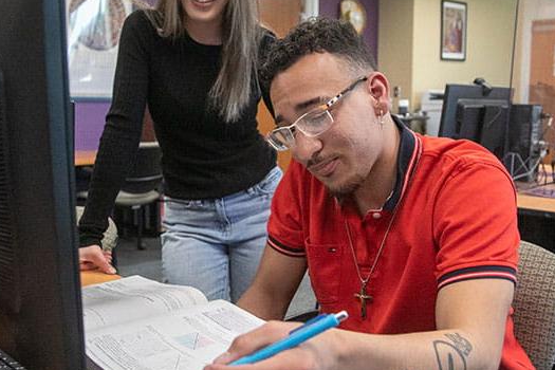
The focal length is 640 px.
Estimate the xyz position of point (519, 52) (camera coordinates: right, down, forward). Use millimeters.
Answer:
(2972, -1632, 7957)

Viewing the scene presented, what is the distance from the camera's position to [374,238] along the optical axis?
1.14 metres

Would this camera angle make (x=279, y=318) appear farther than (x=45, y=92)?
Yes

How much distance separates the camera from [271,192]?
1.71m

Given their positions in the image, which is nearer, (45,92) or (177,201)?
(45,92)

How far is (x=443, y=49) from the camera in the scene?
294 inches

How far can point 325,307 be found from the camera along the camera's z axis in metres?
1.25

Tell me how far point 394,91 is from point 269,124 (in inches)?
135

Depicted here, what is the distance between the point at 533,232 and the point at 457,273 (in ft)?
6.62

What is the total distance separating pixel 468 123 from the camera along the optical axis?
2.74 m

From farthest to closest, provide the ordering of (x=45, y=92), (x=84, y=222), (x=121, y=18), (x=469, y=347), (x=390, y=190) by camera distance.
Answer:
(x=121, y=18) → (x=84, y=222) → (x=390, y=190) → (x=469, y=347) → (x=45, y=92)

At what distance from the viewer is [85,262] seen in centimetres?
138

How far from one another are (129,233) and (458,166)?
442 centimetres

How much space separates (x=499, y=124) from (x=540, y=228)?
54 centimetres

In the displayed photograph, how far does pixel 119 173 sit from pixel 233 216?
309 mm

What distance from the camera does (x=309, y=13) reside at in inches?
256

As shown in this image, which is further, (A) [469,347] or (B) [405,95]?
(B) [405,95]

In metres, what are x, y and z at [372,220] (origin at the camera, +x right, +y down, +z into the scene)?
(0.17, 0.06, 1.14)

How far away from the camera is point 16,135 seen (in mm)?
546

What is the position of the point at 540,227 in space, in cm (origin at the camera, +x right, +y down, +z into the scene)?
(111, 18, 276)

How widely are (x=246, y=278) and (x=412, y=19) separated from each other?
19.6ft

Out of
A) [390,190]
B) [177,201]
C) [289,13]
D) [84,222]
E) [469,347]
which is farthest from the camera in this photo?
[289,13]

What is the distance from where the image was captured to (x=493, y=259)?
93cm
